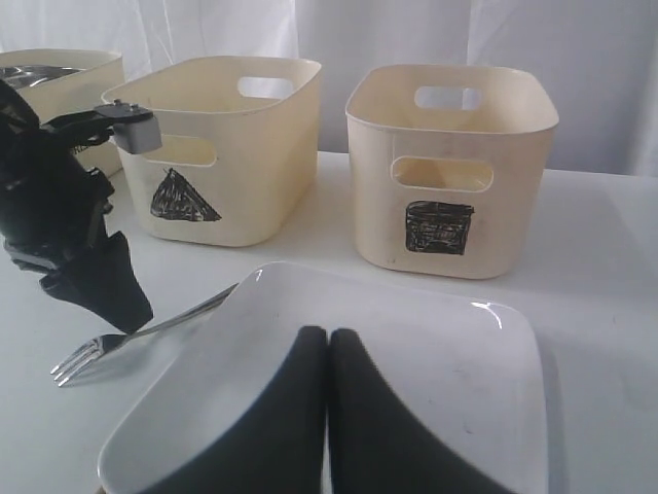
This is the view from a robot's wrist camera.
> how far left or right do the fingers have to go to be in line with the white plate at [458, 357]
Answer in cm. A rough figure will do.
right: 10 cm
> How far must you still advance to be level with the white plate, in cm? A rough figure will do.
approx. 21 cm
